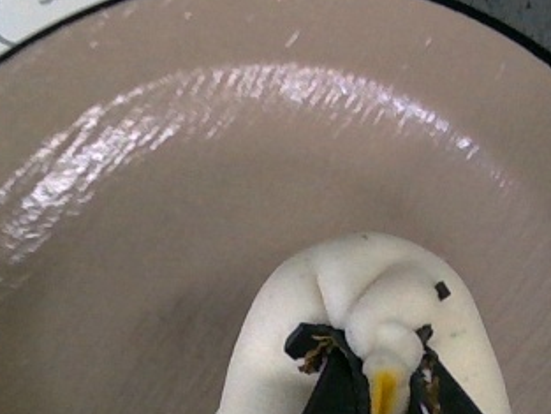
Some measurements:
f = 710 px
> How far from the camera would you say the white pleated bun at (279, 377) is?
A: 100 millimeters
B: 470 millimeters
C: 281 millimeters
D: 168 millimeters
A
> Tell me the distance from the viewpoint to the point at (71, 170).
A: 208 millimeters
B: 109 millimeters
A
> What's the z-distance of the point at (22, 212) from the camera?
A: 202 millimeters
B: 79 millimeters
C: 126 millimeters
A
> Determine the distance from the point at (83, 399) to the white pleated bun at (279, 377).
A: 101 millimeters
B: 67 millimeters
A
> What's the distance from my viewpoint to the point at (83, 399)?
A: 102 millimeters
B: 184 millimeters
B
